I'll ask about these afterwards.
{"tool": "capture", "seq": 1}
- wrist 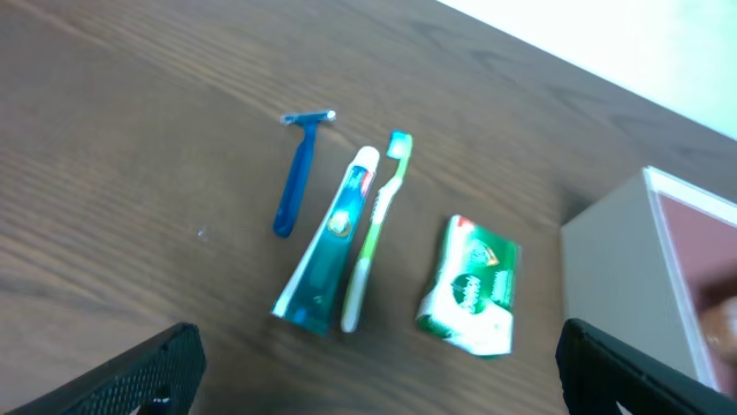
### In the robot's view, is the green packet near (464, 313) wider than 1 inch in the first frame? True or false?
True.

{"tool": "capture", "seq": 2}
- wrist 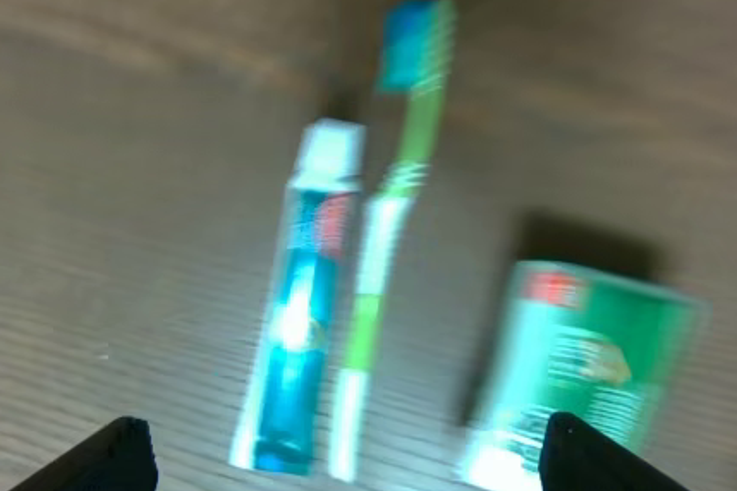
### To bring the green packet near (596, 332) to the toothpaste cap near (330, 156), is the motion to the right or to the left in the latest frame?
Left.

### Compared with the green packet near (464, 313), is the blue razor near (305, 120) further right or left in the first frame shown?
Left.

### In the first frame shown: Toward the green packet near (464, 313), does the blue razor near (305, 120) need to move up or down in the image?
Down.

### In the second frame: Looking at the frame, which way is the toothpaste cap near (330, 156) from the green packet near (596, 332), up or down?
Up.

